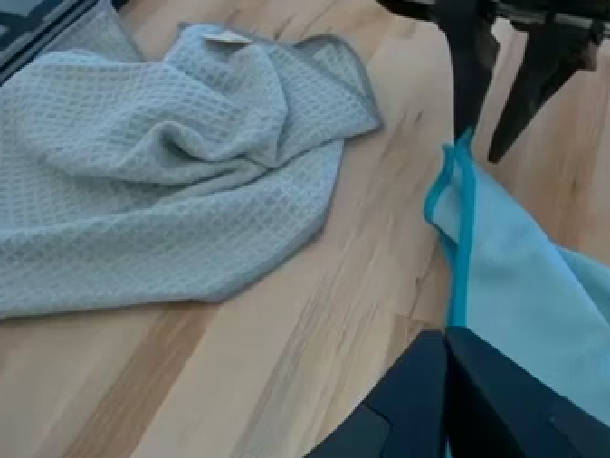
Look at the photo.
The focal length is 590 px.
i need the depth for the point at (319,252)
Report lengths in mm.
Roughly 337 millimetres from the viewpoint.
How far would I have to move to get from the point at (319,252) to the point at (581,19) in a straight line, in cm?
The distance is about 18.5 centimetres.
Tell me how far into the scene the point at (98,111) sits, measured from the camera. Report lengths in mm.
Depth: 403 millimetres.
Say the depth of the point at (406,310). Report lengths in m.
0.306 metres or so.
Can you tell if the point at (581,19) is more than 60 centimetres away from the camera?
nope
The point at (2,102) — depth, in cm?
About 41.3 centimetres.
